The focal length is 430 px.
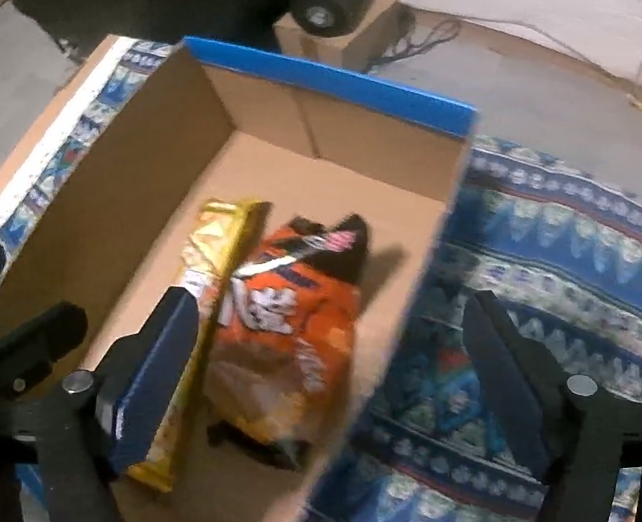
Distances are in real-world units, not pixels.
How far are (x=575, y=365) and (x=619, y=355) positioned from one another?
1.50 inches

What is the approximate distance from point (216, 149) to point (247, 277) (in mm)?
167

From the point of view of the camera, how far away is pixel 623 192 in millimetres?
259

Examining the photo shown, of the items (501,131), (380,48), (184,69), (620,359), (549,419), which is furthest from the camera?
(380,48)

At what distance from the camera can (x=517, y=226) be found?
282mm

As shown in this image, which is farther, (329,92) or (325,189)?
(325,189)

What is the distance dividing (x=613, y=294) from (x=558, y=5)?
2.210 ft

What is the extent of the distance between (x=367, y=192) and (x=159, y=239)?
17.6cm

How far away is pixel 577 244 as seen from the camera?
25.9cm

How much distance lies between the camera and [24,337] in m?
0.114

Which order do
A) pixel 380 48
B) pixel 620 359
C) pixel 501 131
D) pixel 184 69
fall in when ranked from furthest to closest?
pixel 380 48
pixel 501 131
pixel 184 69
pixel 620 359

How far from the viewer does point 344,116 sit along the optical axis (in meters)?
0.272

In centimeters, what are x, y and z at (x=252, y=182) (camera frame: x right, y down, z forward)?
(-5.7, -6.4, 35.2)

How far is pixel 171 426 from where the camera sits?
0.259 meters

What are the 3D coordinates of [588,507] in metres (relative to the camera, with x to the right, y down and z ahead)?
(0.039, 0.039, 0.048)

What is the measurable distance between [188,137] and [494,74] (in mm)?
696

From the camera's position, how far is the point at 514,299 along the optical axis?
26.0cm

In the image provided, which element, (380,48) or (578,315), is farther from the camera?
(380,48)

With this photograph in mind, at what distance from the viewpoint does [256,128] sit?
1.158 feet

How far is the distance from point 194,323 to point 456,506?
207 mm

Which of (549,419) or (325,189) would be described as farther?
(325,189)

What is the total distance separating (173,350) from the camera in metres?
0.098

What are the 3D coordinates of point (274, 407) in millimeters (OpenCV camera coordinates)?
(-24, 77, 219)
